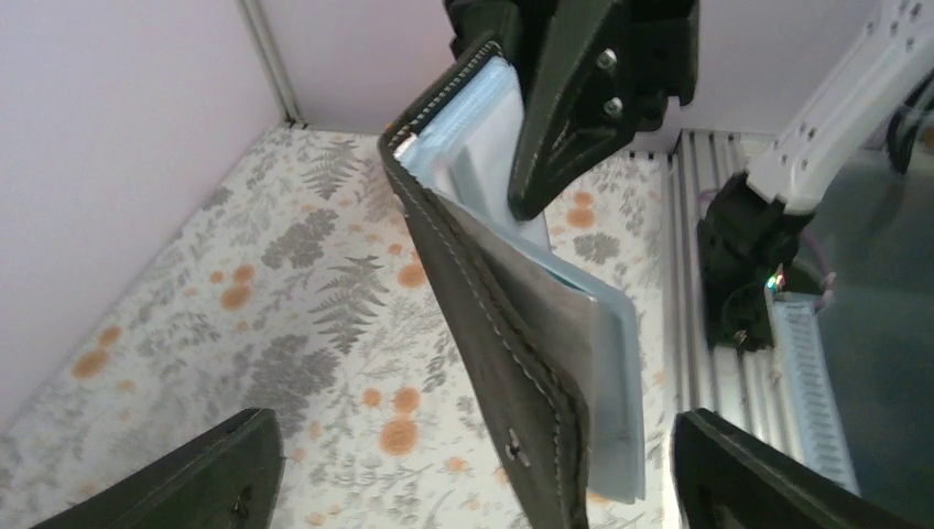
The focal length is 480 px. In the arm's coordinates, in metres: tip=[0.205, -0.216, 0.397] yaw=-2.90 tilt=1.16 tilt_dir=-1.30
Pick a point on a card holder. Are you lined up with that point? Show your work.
Card holder: at (543, 325)
Spot straight below the gripper: below the image
Gap right in the image ~ 0.013 m
Gap up in the image ~ 0.012 m
Image right, in the arm's axes = (cos(yaw), sin(yaw)) = (cos(-2.90), sin(-2.90)) = (-0.971, -0.239)
Image up, in the arm's axes = (-sin(yaw), cos(yaw)) = (0.239, -0.971)
Move = gap right * image right + gap up * image up = 0.013 * (-0.971, -0.239) + 0.012 * (0.239, -0.971) = (-0.010, -0.015) m
Target = tip + move = (0.205, -0.216) + (-0.010, -0.015) = (0.195, -0.231) m
Length of the move = sqrt((-0.010)**2 + (-0.015)**2) = 0.018 m
Lined up (within 0.02 m)? 0.018 < 0.02, so yes
